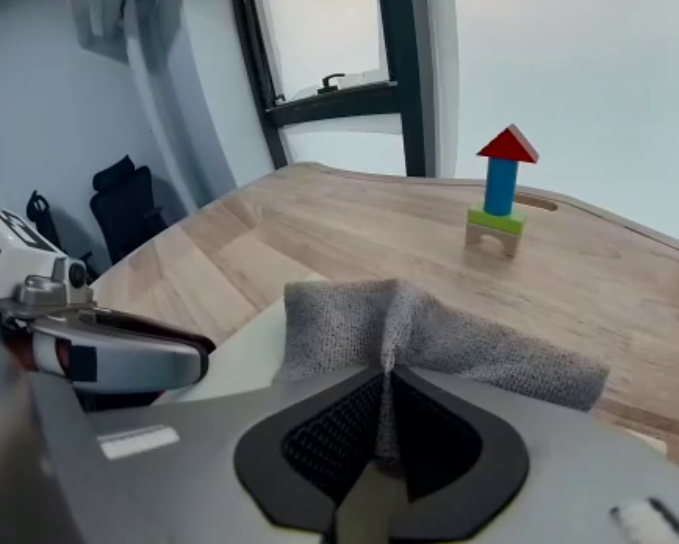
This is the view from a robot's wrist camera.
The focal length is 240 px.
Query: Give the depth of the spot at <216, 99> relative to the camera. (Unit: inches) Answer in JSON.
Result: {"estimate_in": 37.5}
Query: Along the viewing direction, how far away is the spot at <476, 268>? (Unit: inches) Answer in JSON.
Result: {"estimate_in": 8.6}
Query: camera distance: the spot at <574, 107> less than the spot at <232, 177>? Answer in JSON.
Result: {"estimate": true}
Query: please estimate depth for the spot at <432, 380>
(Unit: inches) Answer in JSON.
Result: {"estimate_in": 3.4}
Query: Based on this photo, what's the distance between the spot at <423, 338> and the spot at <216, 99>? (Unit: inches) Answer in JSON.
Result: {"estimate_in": 53.9}
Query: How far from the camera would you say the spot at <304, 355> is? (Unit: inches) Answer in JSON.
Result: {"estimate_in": 5.2}
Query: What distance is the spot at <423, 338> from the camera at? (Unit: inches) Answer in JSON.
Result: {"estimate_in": 4.5}
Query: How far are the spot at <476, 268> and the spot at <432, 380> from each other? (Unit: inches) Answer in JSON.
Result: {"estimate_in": 7.0}
